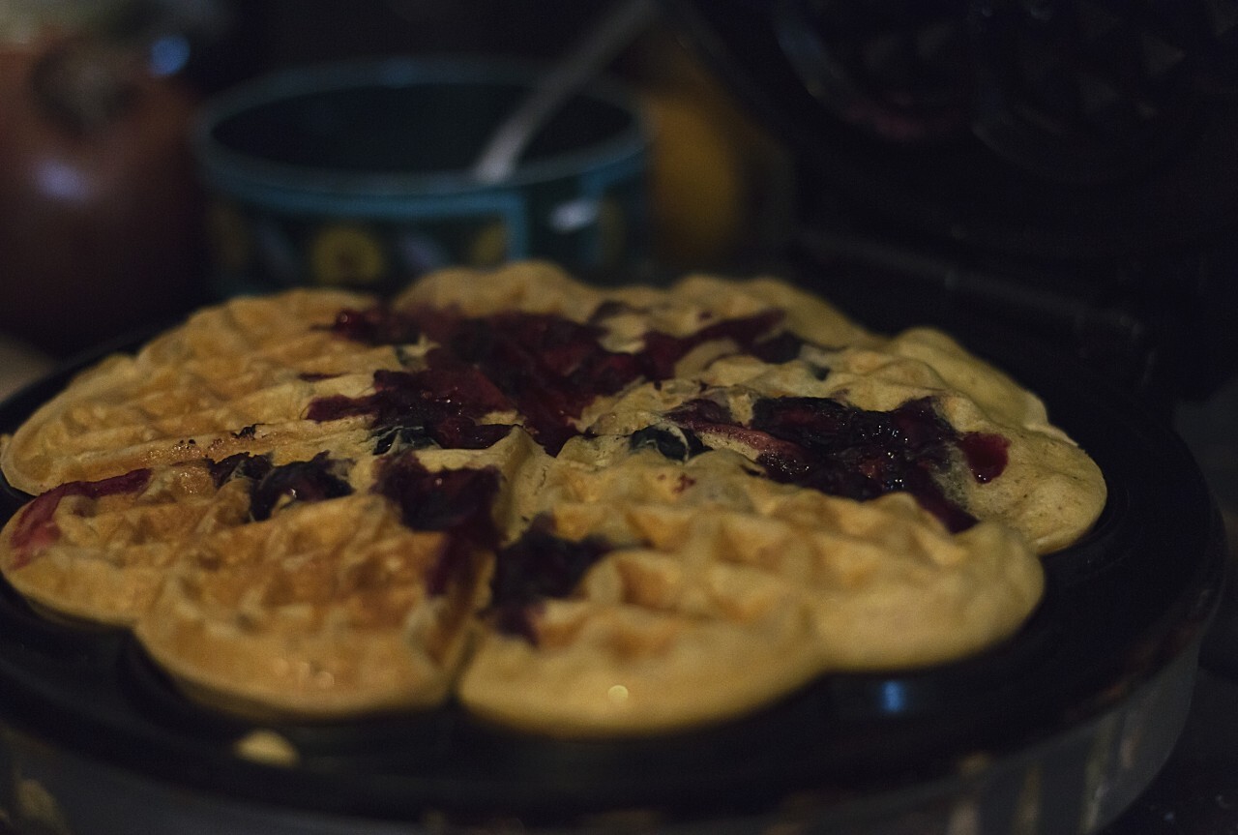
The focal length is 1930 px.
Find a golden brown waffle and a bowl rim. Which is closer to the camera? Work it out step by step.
Golden brown waffle: at (732, 596), depth ≈ 34.0 cm
Bowl rim: at (401, 182), depth ≈ 52.4 cm
Depths: 34.0 < 52.4
Closer: golden brown waffle
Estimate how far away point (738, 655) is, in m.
0.327
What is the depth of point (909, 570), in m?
0.340
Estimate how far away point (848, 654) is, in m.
0.335
